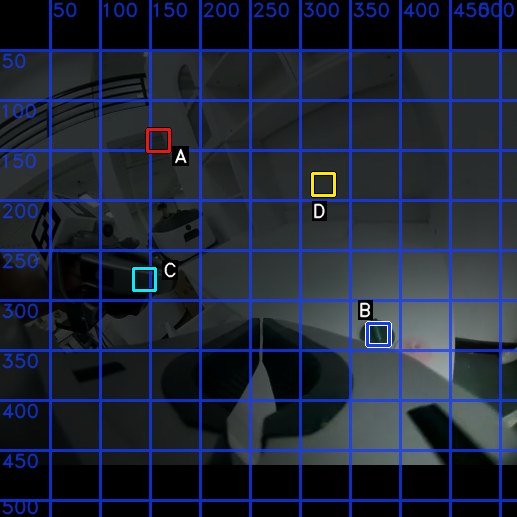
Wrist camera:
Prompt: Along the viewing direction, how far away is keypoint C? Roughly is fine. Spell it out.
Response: Thirteen centimetres

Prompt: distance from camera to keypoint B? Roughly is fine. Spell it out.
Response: Nineteen centimetres

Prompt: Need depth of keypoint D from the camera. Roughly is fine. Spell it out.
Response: Sixty-two centimetres

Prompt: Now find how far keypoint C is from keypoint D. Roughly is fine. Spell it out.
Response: Seventy-three centimetres

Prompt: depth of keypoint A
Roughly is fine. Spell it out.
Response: One hundred ninety-one centimetres

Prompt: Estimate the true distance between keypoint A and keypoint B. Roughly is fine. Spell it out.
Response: Three hundred thirty-one centimetres

